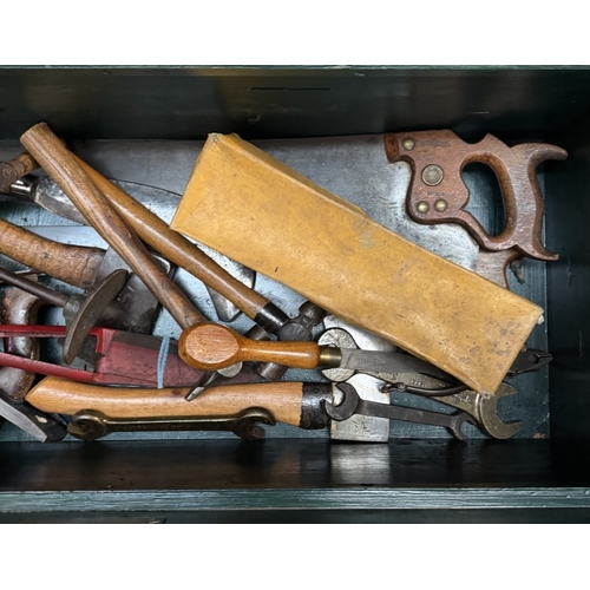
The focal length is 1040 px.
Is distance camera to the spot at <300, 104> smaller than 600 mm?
No

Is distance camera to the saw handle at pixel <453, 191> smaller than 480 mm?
No

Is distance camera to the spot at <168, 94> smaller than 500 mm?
No

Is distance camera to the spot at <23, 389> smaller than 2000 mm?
Yes

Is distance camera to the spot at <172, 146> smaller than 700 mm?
No

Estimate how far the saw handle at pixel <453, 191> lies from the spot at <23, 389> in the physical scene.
411 mm

